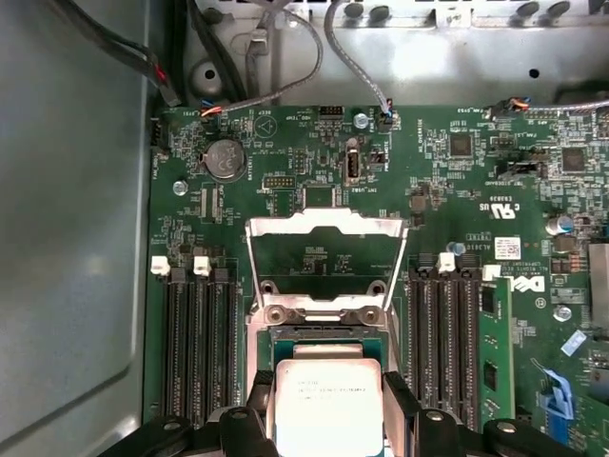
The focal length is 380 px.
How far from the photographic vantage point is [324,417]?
0.15 metres

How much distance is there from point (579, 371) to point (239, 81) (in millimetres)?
236

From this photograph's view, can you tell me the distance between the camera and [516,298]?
0.19 meters

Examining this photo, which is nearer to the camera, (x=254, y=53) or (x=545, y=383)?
(x=545, y=383)

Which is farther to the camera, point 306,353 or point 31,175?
point 306,353

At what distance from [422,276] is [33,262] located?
0.16 metres

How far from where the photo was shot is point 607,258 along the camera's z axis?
0.18 metres

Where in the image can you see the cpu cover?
(326, 221)

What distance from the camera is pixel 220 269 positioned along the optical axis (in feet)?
0.62

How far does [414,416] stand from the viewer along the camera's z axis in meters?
0.11

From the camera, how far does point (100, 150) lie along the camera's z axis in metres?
0.16

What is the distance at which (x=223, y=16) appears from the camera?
0.723 ft

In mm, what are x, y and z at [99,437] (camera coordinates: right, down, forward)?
(-85, 85, 156)

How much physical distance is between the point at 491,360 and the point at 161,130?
19.5cm

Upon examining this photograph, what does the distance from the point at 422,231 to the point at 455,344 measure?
57mm

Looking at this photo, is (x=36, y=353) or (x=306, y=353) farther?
(x=306, y=353)

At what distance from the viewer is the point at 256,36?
0.21 m

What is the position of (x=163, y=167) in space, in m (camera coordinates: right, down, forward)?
(-0.074, -0.035, 0.199)
